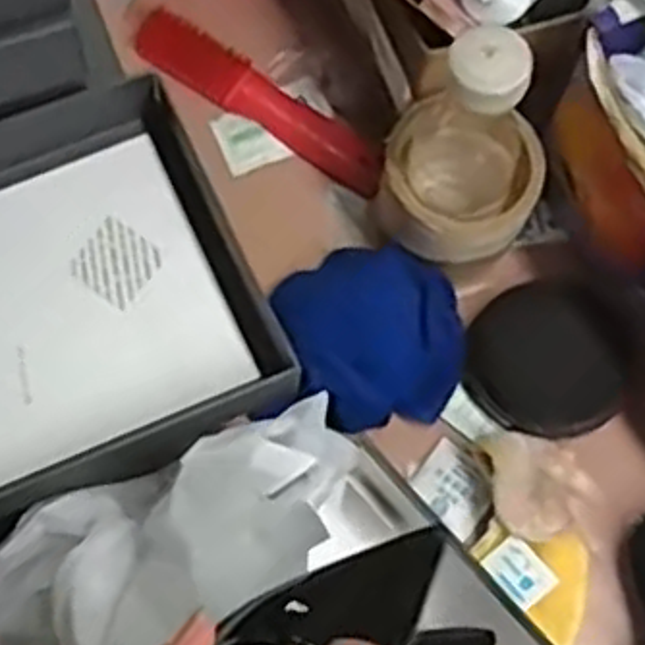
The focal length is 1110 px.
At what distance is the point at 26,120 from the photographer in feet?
1.872

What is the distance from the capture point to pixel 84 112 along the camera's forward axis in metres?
0.583

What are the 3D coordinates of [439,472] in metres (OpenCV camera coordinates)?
(0.067, 0.086, 0.640)

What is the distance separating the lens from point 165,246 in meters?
0.588

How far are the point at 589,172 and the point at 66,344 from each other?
31.1 centimetres

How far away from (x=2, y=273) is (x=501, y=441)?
0.284 metres

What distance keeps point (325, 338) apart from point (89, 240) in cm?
15.1

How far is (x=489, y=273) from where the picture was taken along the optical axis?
2.253 ft

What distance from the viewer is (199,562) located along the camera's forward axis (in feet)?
1.485

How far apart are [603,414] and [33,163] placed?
0.349 metres

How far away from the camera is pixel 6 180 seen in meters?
0.593

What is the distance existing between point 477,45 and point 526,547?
26.7cm

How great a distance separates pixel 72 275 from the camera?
0.579 meters

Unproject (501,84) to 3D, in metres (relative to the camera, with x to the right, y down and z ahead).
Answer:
(0.084, -0.112, 0.532)

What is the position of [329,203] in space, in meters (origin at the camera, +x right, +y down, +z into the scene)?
(0.004, -0.075, 0.709)

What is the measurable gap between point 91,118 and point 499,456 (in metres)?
0.285

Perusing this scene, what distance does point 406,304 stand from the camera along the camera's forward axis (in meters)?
0.653

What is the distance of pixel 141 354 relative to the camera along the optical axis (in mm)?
564
